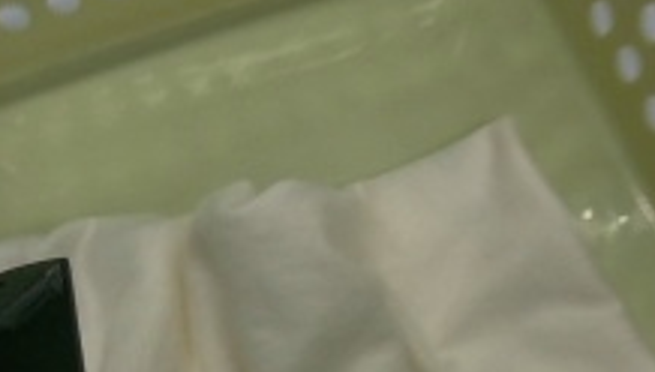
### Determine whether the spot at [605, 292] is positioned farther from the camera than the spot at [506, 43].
No

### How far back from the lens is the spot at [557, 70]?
188 mm

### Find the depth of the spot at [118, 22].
200 mm

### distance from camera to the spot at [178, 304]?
169 mm

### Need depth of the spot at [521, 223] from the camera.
160 mm

